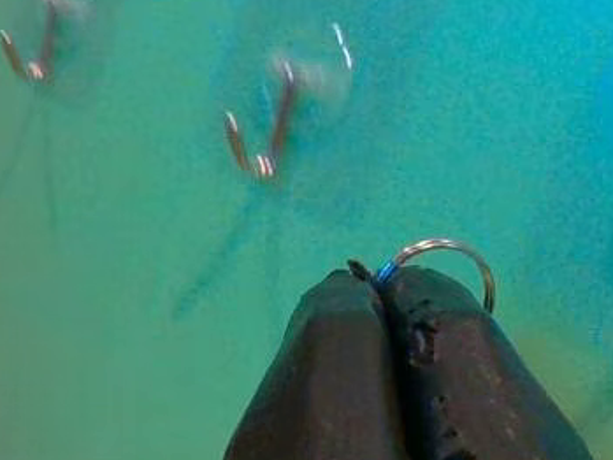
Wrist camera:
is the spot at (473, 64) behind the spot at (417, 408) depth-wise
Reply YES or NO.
YES
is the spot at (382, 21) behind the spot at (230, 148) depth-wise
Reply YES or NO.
NO
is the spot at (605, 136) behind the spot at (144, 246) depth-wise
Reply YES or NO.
NO
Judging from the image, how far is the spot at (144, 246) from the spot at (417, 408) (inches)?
Around 7.1 inches
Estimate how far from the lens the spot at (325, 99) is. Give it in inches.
Around 7.6 inches
